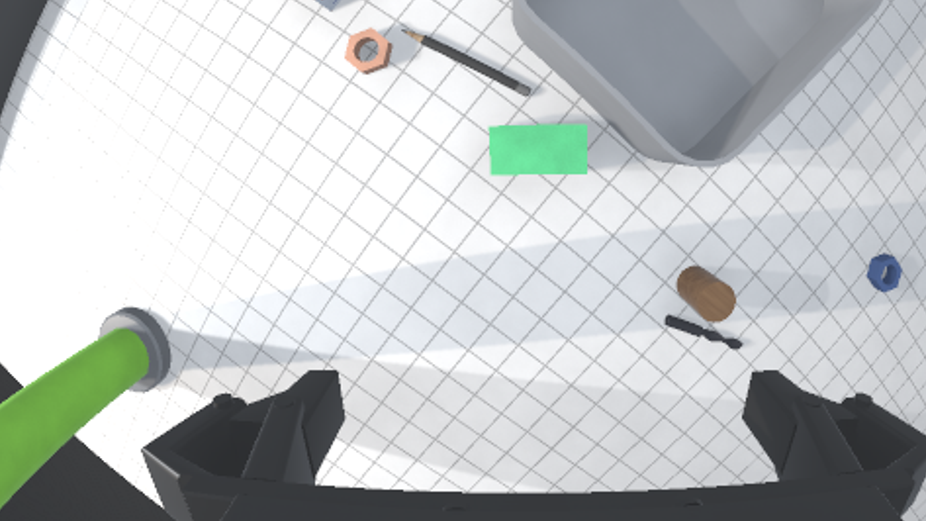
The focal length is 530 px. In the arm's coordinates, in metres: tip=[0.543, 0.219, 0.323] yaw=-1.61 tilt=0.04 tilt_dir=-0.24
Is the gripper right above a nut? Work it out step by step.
Nut: pixel (357, 47)
Spot straight below the gripper: (517, 217)
Offset right in the image: about -0.126 m
Offset up in the image: about 0.142 m
Image right, in the arm's axes = (cos(yaw), sin(yaw)) = (cos(-1.61), sin(-1.61)) = (-0.039, -0.999)
Image up, in the arm's axes = (-sin(yaw), cos(yaw)) = (0.999, -0.039)
Move = offset right * image right + offset up * image up = -0.126 * (-0.039, -0.999) + 0.142 * (0.999, -0.039) = (0.147, 0.120) m
Goal = tip + move = (0.543, 0.219) + (0.147, 0.120) = (0.690, 0.339) m
Distance to move = sqrt(0.147^2 + 0.120^2) = 0.190 m
Lined up (within 0.02 m)? 0.190 >= 0.02, so no
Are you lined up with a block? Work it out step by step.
Block: pixel (537, 149)
Spot straight below the gripper: (517, 217)
Offset right in the image: about 0.013 m
Offset up in the image: about 0.056 m
Image right, in the arm's axes = (cos(yaw), sin(yaw)) = (cos(-1.61), sin(-1.61)) = (-0.039, -0.999)
Image up, in the arm's axes = (-sin(yaw), cos(yaw)) = (0.999, -0.039)
Move = offset right * image right + offset up * image up = 0.013 * (-0.039, -0.999) + 0.056 * (0.999, -0.039) = (0.055, -0.015) m
Goal = tip + move = (0.543, 0.219) + (0.055, -0.015) = (0.598, 0.204) m
Distance to move = sqrt(0.055^2 + (-0.015)^2) = 0.057 m
Lined up (within 0.02 m)? 0.057 >= 0.02, so no
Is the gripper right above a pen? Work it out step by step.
Pen: pixel (470, 63)
Spot straight below the gripper: (517, 217)
Offset right in the image: about -0.036 m
Offset up in the image: about 0.124 m
Image right, in the arm's axes = (cos(yaw), sin(yaw)) = (cos(-1.61), sin(-1.61)) = (-0.039, -0.999)
Image up, in the arm's axes = (-sin(yaw), cos(yaw)) = (0.999, -0.039)
Move = offset right * image right + offset up * image up = -0.036 * (-0.039, -0.999) + 0.124 * (0.999, -0.039) = (0.125, 0.031) m
Goal = tip + move = (0.543, 0.219) + (0.125, 0.031) = (0.668, 0.250) m
Distance to move = sqrt(0.125^2 + 0.031^2) = 0.129 m
Lined up (within 0.02 m)? 0.129 >= 0.02, so no
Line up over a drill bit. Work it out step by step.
Drill bit: pixel (699, 331)
Spot straight below the gripper: (517, 217)
Offset right in the image: about 0.162 m
Offset up in the image: about -0.095 m
Image right, in the arm's axes = (cos(yaw), sin(yaw)) = (cos(-1.61), sin(-1.61)) = (-0.039, -0.999)
Image up, in the arm's axes = (-sin(yaw), cos(yaw)) = (0.999, -0.039)
Move = offset right * image right + offset up * image up = 0.162 * (-0.039, -0.999) + (-0.095) * (0.999, -0.039) = (-0.101, -0.158) m
Goal = tip + move = (0.543, 0.219) + (-0.101, -0.158) = (0.442, 0.061) m
Distance to move = sqrt((-0.101)^2 + (-0.158)^2) = 0.188 m
Lined up before moving (within 0.02 m)? 0.188 >= 0.02, so no
